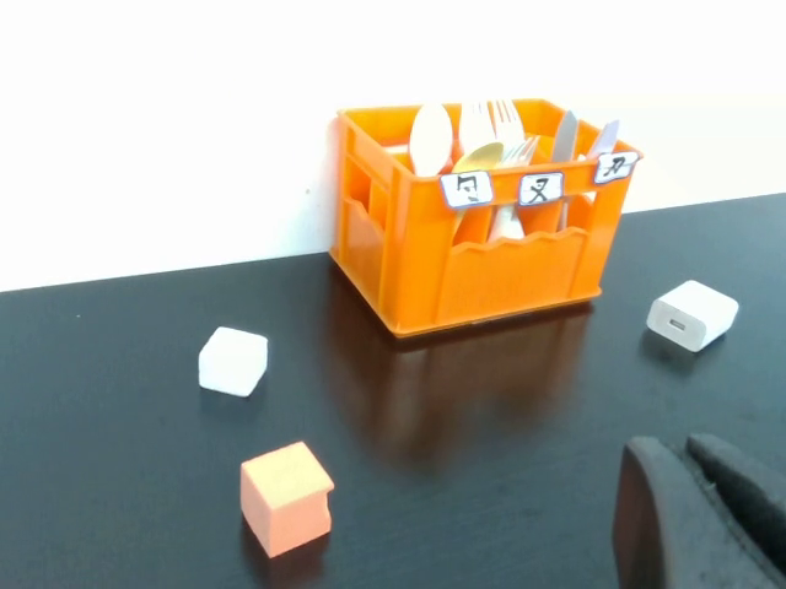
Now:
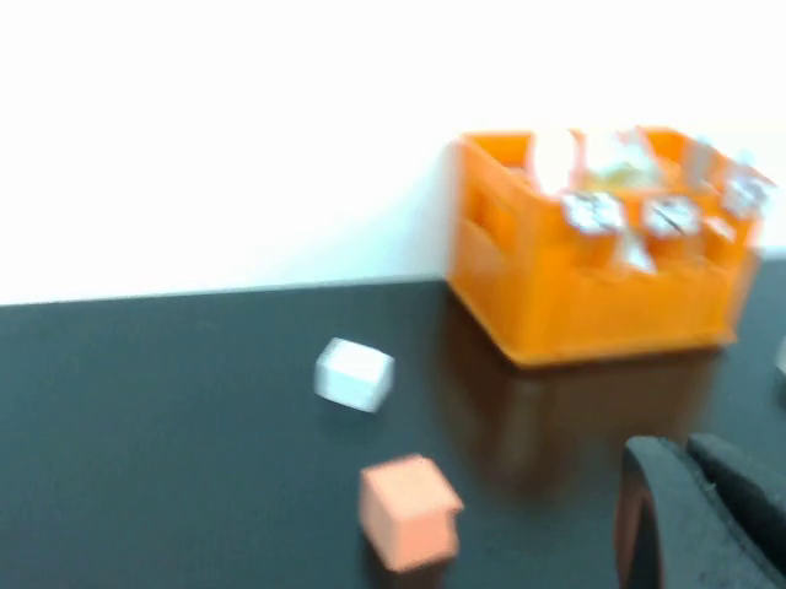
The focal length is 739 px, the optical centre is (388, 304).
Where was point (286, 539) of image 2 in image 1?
[167, 535]
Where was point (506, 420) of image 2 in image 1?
[387, 392]
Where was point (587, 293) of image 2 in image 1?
[460, 263]
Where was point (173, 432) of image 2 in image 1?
[47, 435]
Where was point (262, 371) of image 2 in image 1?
[140, 362]
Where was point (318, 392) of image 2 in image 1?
[198, 381]
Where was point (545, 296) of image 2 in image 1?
[420, 269]
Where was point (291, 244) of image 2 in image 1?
[166, 227]
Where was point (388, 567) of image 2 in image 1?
[266, 554]
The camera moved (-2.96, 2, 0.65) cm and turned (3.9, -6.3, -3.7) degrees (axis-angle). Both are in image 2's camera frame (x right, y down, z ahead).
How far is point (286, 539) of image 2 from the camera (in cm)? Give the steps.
Same point in image 1: (167, 535)
Lens distortion: small
Corrected for the turn = (167, 535) rotated by (-3.9, 6.3, 3.7) degrees = (233, 572)
Shift in x = 233 - 286 = -53 px
Pixels from centre = 233 - 388 = -155 px
Depth = (focal length × move right - pixels from centre × move ahead) / shift = (739 × (-2.96) - (-155) × 0.65) / (-53) = (-2187.44 - (-100.75)) / (-53) = -2086.69 / (-53) = 39.4 cm
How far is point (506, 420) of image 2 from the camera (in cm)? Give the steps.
Same point in image 1: (387, 392)
Lens distortion: small
Corrected for the turn = (387, 392) rotated by (-3.9, 6.3, 3.7) degrees = (462, 447)
Shift in x = 462 - 506 = -44 px
Pixels from centre = 462 - 388 = 74 px
Depth = (focal length × move right - pixels from centre × move ahead) / shift = (739 × (-2.96) - 74 × 0.65) / (-44) = (-2187.44 - 48.1) / (-44) = -2235.54 / (-44) = 50.8 cm
